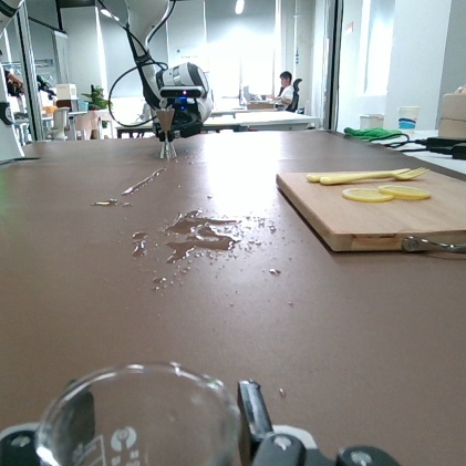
How far left or right should I steer the arm to line up with the cup at 138,435?
Answer: left: 0.9 cm
